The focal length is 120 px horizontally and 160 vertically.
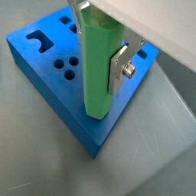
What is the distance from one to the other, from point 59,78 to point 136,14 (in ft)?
0.49

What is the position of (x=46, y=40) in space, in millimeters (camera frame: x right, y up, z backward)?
(-101, 87, -242)

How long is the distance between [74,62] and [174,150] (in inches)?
8.99

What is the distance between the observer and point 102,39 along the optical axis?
103mm

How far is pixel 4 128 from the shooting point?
0.19 m

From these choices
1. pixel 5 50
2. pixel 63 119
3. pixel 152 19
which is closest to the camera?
pixel 152 19

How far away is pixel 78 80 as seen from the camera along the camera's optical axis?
0.648 ft

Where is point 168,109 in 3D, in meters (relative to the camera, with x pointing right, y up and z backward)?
(0.165, -0.019, -0.269)

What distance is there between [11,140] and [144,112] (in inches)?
9.73

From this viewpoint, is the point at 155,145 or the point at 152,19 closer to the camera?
the point at 152,19

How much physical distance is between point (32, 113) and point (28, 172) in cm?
7.4

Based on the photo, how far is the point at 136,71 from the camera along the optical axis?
0.23 m

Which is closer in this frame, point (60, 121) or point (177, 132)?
point (60, 121)

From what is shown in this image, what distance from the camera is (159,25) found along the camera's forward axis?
0.211 feet

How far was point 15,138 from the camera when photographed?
189mm

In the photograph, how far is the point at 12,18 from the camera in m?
0.32

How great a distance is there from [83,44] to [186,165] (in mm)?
217

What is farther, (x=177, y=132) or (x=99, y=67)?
(x=177, y=132)

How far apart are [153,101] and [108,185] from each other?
0.565ft

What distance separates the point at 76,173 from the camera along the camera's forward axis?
0.596ft

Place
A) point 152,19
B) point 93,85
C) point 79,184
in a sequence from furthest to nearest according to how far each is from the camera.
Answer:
point 79,184, point 93,85, point 152,19

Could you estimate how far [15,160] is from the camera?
176mm

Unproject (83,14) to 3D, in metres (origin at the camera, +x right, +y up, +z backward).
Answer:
(-0.011, 0.056, -0.106)
